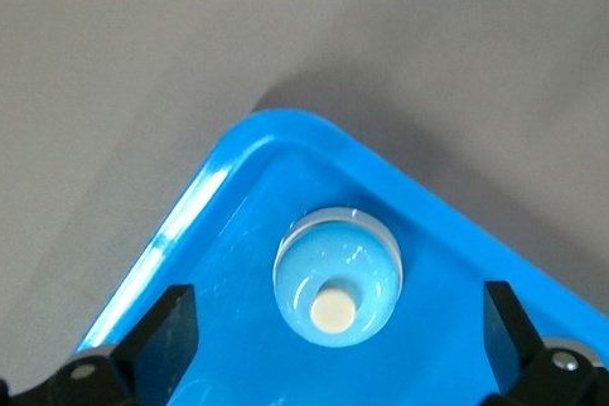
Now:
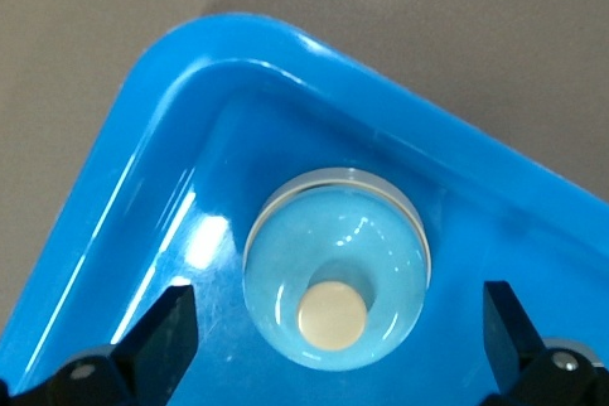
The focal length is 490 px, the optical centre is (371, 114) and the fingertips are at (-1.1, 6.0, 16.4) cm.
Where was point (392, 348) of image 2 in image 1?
[369, 336]
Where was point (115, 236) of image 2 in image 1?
[191, 241]
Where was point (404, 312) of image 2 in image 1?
[380, 313]
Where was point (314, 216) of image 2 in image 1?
[327, 243]
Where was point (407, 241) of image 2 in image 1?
[387, 265]
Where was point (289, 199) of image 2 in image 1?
[311, 229]
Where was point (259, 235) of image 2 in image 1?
[288, 250]
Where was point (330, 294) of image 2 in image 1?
[333, 297]
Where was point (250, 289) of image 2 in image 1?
[278, 284]
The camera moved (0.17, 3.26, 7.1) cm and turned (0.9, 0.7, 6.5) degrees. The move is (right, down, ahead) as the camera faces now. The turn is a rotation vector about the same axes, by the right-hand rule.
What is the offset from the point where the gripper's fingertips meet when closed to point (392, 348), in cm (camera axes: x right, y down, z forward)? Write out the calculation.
Match in image 1: (369, 336)
Lens distortion: small
Without the rotation = (369, 336) rotated by (-0.9, -0.7, -6.5) degrees = (389, 344)
Disparity in y = 344 - 348 = -4 px, too small to triangulate
Depth ≈ 15.1 cm
Right of the camera = (x - centre x) * depth / focal length = (392 - 371) * 15.1 / 490 = 0.6 cm
Down from the camera = (y - centre y) * depth / focal length = (348 - 114) * 15.1 / 490 = 7.2 cm
From the fingertips = (right, down, depth) - fingertips = (0.6, 7.2, 15.1) - (-1.1, 6.0, 16.4) = (1.7, 1.2, -1.3) cm
Between the fingers? maybe
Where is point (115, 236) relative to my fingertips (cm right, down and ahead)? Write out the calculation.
Match in image 1: (191, 241)
Lens distortion: small
Without the rotation = (191, 241) rotated by (-0.9, -0.7, -6.5) degrees = (199, 270)
Disparity in x = 199 - 115 = 84 px
Pixels from centre = 199 - 371 = -172 px
Depth = (focal length * move right - pixels from centre * move ahead) / disparity = (490 * 0.17 - (-172) * 7.1) / 84 = (83.3 - (-1221.2)) / 84 = 1304.5 / 84 = 15.5 cm
Right of the camera = (x - centre x) * depth / focal length = (115 - 371) * 15.5 / 490 = -8.1 cm
Down from the camera = (y - centre y) * depth / focal length = (236 - 114) * 15.5 / 490 = 3.9 cm
From the fingertips = (right, down, depth) - fingertips = (-8.1, 3.9, 15.5) - (-1.1, 6.0, 16.4) = (-7.0, -2.1, -0.9) cm
Between the fingers? no
